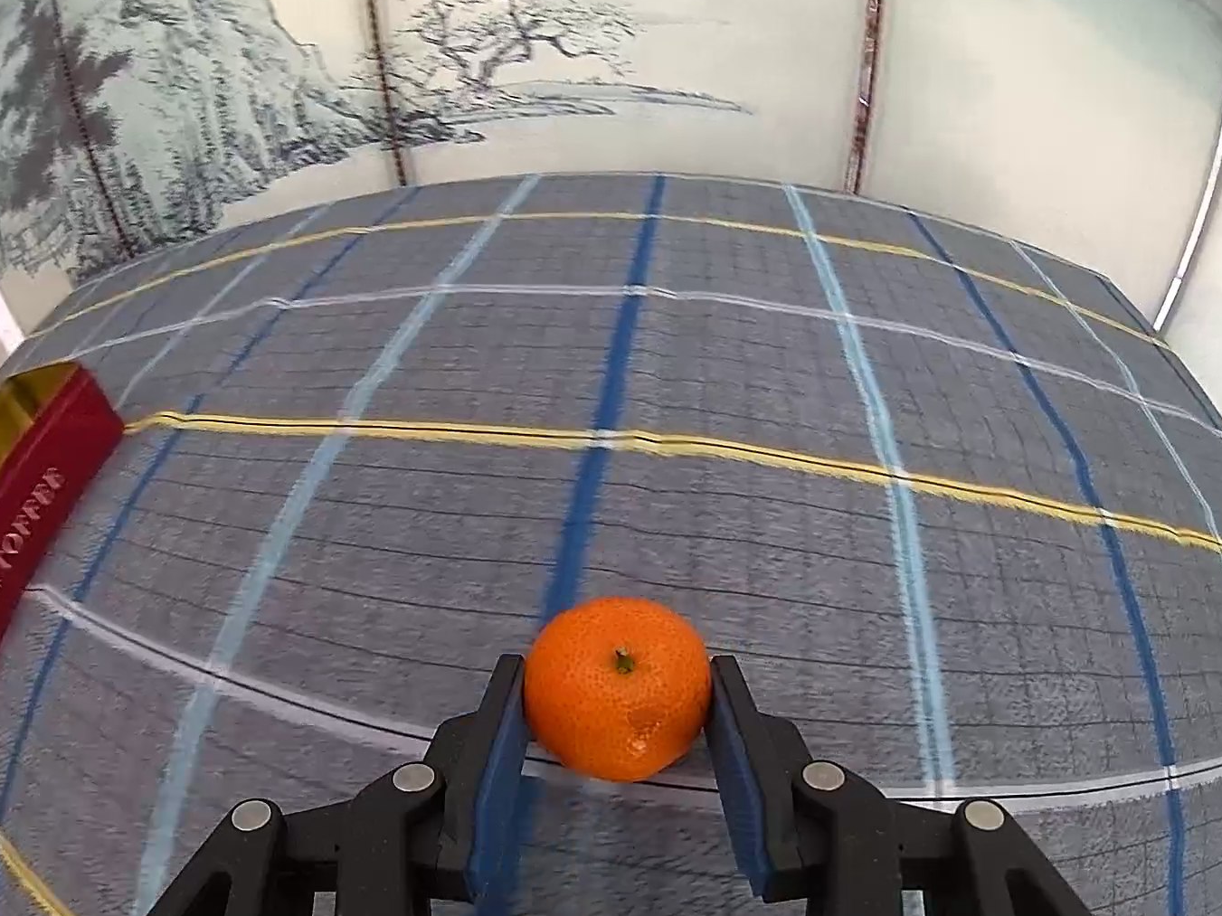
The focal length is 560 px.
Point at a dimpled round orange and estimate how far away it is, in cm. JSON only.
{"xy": [616, 675], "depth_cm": 9.7}
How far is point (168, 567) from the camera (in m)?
0.160
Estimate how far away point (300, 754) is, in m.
0.122
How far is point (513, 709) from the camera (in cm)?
9.3
